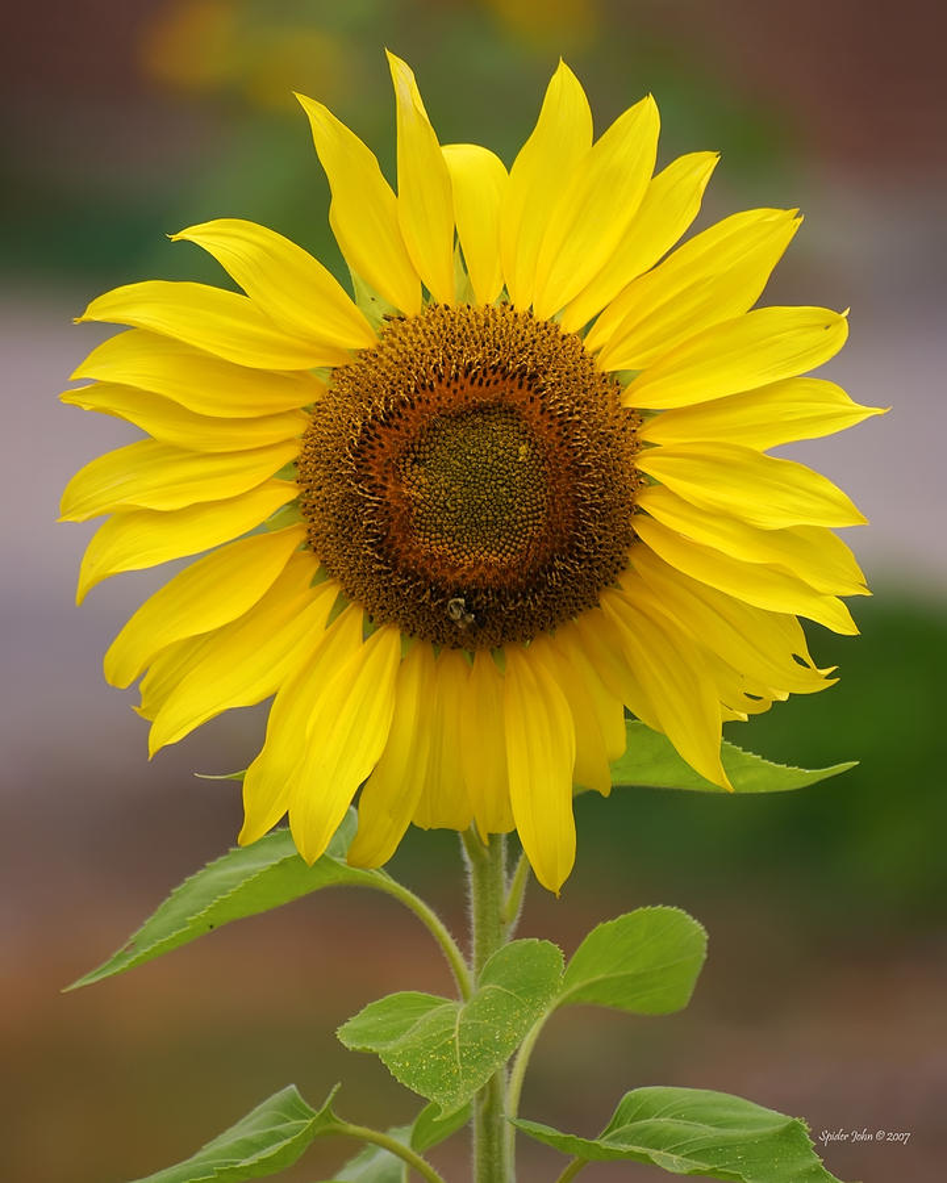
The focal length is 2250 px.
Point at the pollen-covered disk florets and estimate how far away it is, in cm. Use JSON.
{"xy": [472, 477], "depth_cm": 47.2}
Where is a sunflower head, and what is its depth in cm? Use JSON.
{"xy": [471, 483], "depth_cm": 47.2}
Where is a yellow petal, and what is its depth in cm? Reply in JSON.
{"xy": [212, 325], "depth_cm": 47.0}
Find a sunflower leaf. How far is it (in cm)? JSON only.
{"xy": [236, 895], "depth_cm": 48.7}
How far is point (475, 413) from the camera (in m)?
0.475
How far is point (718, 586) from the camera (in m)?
0.460
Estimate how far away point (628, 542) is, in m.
0.477
